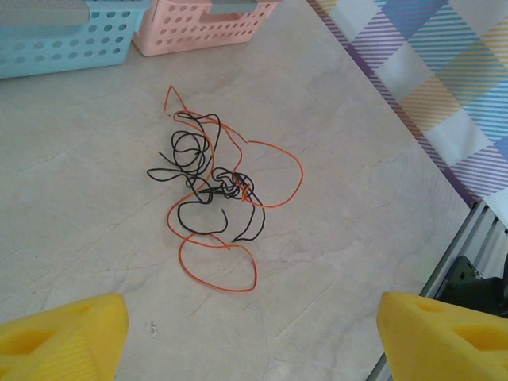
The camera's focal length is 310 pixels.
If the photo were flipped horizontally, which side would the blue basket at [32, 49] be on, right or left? Right
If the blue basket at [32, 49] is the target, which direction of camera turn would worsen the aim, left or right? Right
